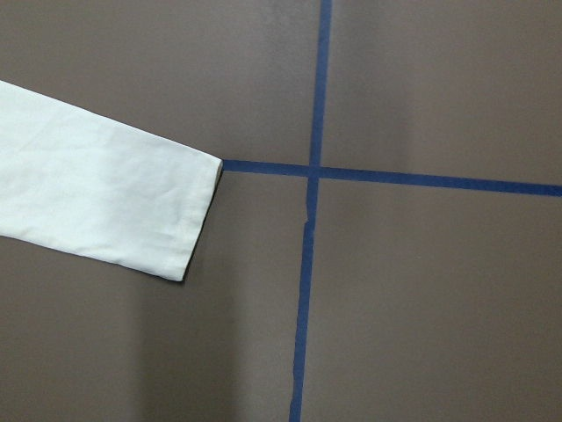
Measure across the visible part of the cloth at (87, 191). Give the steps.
True size ≈ 12.4 cm
Edge pixels: (67, 252), (112, 120)
Size in the image = √((112 − 67)² + (252 − 120)²) = 139 px
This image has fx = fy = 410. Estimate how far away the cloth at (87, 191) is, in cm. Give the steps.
Distance = focal length × true size / size in the image = 410 × 12.4 / 139 = 36.6 cm
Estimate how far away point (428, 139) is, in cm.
36.1
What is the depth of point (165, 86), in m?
0.364
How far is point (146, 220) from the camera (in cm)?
36.2
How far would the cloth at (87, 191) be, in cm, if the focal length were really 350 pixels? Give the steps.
Distance = focal length × true size / size in the image = 350 × 12.4 / 139 = 31.2 cm
